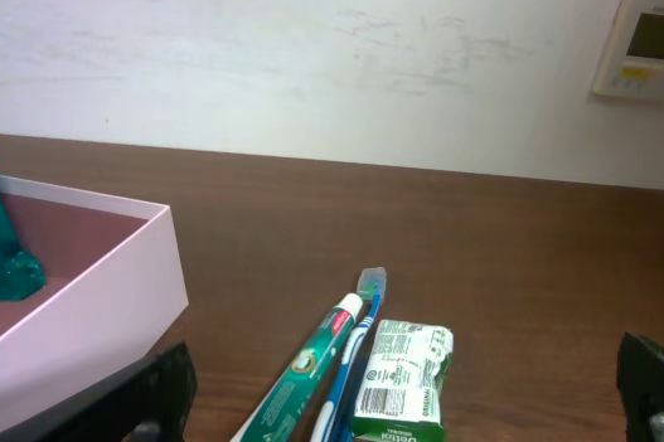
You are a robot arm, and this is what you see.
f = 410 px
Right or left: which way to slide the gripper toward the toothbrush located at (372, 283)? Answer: left
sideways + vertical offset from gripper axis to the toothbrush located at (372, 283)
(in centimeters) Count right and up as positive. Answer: [-1.7, -13.5]
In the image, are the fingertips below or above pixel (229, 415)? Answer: above
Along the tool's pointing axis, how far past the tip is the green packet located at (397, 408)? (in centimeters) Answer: 9.6
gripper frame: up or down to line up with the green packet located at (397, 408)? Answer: down
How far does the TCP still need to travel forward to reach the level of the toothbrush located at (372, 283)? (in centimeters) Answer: 23.1
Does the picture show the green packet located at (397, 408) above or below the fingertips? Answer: below
